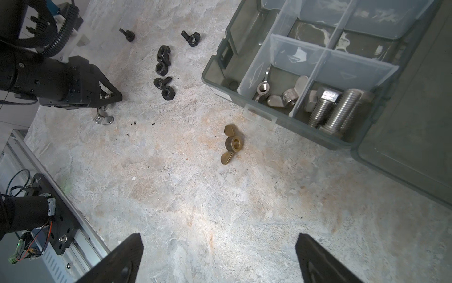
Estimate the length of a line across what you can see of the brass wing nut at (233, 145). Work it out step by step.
Physical size ≈ 2.6 cm
Endpoints: (225, 144), (242, 146)
Apparent size = √((242 − 225)² + (146 − 144)²) = 17 px
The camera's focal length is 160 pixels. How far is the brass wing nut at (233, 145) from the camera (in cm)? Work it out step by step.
Distance = focal length × physical size ÷ apparent size = 160 × 2.6 ÷ 17 = 24.5 cm
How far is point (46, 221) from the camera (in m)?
0.338
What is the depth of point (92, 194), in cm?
33.4
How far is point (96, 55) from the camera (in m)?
0.399
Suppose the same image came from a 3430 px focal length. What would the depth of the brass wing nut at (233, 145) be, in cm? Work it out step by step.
Distance = focal length × physical size ÷ apparent size = 3430 × 2.6 ÷ 17 = 524.6 cm
